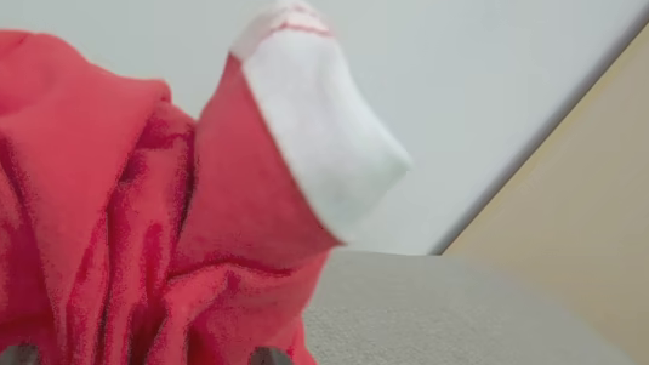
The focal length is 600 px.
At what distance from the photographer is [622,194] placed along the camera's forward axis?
93.2cm

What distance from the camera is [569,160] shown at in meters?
0.971

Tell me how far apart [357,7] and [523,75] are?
390 millimetres

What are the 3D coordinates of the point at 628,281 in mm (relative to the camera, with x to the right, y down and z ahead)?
(403, 141, 922)

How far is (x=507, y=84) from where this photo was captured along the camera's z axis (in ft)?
3.213

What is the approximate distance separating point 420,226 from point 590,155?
0.252 meters

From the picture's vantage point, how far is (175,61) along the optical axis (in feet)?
1.887

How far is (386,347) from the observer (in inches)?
14.49

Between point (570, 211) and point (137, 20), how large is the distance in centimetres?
68.9

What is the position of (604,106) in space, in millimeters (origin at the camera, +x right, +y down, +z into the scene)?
(360, -91, 950)

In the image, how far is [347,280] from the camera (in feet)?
1.417

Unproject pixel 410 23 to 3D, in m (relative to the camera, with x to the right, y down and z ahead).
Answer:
(0.087, -0.170, 0.762)

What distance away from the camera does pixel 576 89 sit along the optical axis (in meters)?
1.087

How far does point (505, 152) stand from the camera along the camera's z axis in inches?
43.21

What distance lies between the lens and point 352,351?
0.340 m
